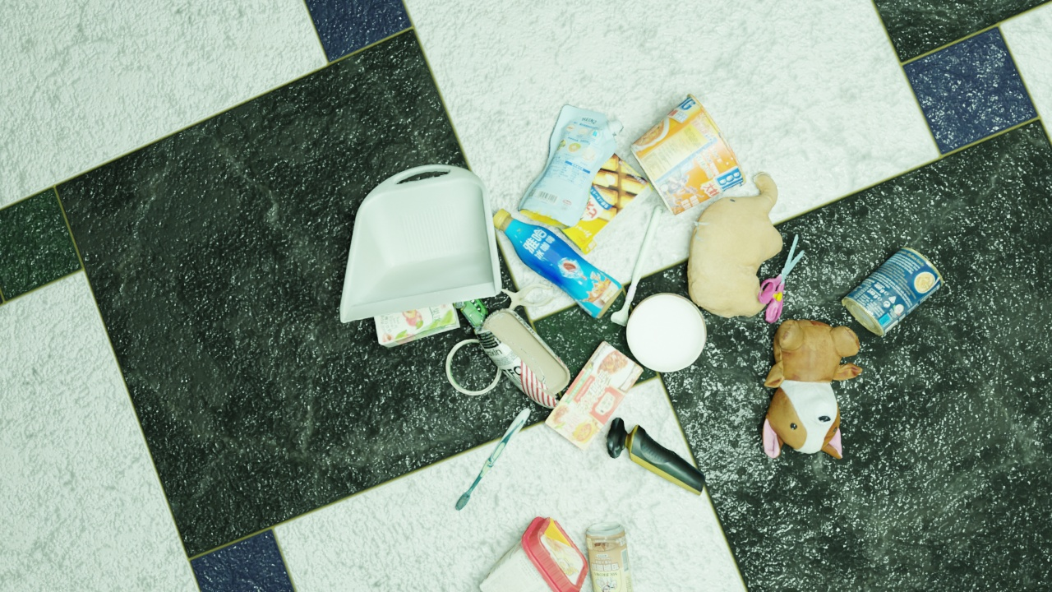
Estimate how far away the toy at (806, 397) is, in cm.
106.2
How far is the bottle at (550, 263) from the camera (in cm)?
112.6
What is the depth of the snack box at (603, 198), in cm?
112.4
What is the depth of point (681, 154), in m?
1.020
